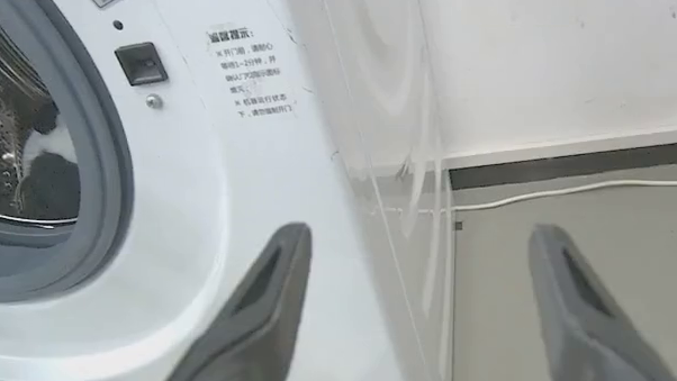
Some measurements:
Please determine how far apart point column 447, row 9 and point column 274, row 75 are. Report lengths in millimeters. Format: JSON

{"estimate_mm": 550}

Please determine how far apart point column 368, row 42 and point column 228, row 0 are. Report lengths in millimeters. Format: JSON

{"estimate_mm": 157}

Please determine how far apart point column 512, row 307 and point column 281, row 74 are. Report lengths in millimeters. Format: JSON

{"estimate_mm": 538}

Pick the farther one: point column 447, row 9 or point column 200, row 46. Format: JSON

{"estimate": "point column 447, row 9"}

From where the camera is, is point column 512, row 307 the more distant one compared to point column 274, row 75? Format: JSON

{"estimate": true}

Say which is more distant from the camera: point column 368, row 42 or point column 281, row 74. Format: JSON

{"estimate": "point column 368, row 42"}

